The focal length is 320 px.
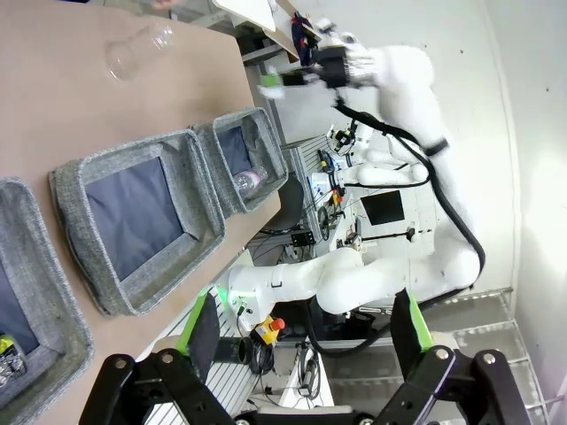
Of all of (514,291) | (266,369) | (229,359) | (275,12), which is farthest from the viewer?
(514,291)

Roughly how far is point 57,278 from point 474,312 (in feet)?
13.397

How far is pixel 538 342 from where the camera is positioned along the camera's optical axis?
238.9 centimetres

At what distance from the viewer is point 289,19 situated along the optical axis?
227.2cm

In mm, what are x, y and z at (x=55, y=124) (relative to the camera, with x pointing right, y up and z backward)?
(-329, 131, -358)

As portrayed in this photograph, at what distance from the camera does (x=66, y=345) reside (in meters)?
0.311

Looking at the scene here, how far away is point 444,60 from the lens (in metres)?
2.783

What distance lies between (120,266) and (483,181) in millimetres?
3565

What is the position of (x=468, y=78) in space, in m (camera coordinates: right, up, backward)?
(1.874, 1.437, -2.750)

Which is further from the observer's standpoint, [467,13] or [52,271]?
[467,13]

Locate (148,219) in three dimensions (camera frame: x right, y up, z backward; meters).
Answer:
(-0.239, -0.004, -0.519)

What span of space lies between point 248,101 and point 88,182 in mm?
669

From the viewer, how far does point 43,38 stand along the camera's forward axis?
32.3cm

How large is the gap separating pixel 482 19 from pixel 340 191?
2491mm

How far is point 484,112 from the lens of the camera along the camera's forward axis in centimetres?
280.2

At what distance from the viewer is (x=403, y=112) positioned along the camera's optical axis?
0.592 meters

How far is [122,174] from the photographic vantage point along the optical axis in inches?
18.66

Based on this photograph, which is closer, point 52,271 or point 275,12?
point 52,271

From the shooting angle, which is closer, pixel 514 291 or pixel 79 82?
pixel 79 82

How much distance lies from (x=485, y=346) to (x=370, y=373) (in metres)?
1.296

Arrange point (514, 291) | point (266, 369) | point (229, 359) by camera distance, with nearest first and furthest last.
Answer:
point (229, 359)
point (266, 369)
point (514, 291)

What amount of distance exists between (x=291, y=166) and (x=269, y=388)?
1.314 metres

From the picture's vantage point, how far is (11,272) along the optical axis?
273 millimetres
